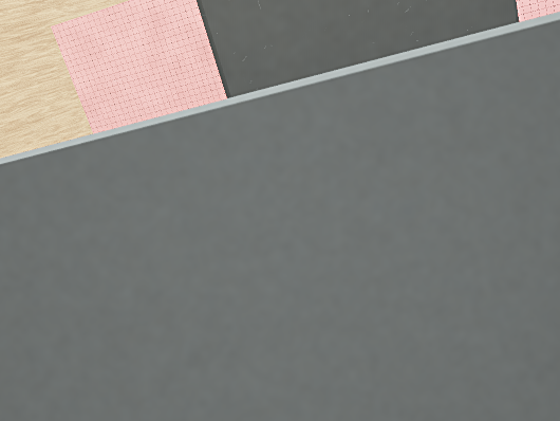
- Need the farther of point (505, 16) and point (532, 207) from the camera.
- Point (505, 16) sits farther back.
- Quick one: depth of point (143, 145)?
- It's about 23.9cm away.
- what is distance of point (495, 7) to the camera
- It's about 51.7cm away.
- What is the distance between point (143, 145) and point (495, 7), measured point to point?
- It's about 40.0cm.
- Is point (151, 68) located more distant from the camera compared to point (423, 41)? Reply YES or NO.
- YES
